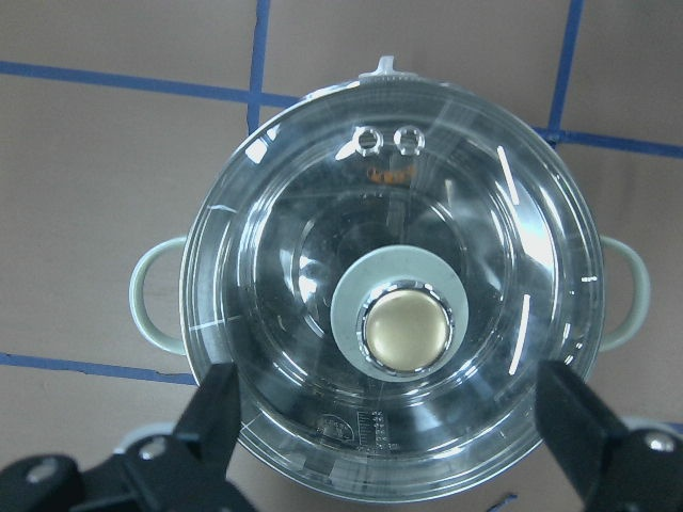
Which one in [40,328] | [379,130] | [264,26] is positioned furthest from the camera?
[40,328]

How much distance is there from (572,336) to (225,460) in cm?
22.7

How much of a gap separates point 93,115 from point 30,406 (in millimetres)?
254

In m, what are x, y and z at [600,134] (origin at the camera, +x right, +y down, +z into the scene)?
(0.203, -0.097, 0.404)

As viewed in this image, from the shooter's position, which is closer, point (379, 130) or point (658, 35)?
point (379, 130)

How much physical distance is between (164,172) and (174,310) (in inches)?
4.53

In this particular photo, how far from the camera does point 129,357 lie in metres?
0.42

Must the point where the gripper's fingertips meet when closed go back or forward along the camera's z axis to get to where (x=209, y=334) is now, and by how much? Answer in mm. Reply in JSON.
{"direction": "forward", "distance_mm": 129}

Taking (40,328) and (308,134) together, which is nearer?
(308,134)

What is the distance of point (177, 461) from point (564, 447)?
0.09 meters

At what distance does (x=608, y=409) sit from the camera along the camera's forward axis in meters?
0.12

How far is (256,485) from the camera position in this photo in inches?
17.51

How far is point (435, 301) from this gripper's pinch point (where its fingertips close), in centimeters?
7.1

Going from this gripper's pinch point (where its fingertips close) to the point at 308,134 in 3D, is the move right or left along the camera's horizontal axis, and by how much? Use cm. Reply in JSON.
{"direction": "left", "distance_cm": 3.4}

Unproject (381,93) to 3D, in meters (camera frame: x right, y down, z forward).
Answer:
(0.017, -0.088, 0.272)

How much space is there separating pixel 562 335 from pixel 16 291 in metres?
0.42

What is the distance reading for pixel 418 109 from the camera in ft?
0.91

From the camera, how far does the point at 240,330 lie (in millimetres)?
310

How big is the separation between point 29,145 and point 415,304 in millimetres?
353

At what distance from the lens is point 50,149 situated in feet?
1.31

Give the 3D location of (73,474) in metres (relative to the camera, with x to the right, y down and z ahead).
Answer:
(-0.053, 0.042, 0.095)

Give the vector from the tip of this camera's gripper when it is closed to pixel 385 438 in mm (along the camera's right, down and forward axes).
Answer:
(11, 80, 162)

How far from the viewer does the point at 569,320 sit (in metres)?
0.29

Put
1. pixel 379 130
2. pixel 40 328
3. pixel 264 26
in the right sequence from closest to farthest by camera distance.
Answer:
pixel 379 130, pixel 264 26, pixel 40 328

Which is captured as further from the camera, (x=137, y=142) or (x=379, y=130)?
(x=137, y=142)

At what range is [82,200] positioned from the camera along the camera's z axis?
40.4 centimetres

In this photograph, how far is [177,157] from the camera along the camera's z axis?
0.40m
